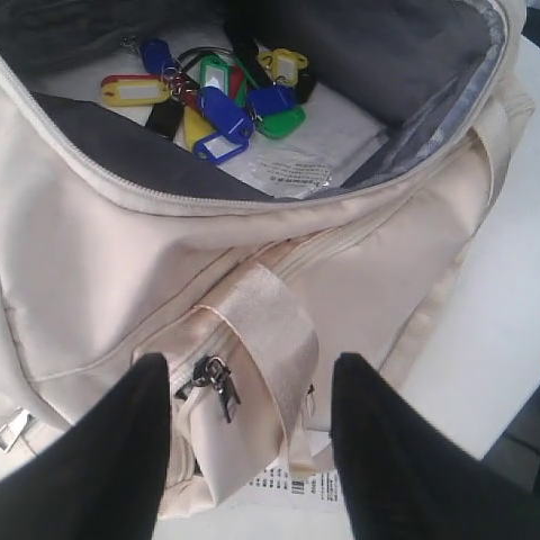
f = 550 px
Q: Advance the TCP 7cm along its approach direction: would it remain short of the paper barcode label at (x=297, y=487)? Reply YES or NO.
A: YES
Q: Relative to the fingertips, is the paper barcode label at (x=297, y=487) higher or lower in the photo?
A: lower
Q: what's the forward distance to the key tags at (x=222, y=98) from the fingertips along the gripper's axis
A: 29cm
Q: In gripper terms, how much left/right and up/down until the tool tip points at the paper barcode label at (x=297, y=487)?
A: 3cm right, 19cm down
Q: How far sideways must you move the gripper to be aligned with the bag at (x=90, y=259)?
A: 5cm left
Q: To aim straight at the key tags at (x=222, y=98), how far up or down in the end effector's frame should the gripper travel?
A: 3cm up
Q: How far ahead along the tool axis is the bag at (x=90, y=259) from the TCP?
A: 7cm
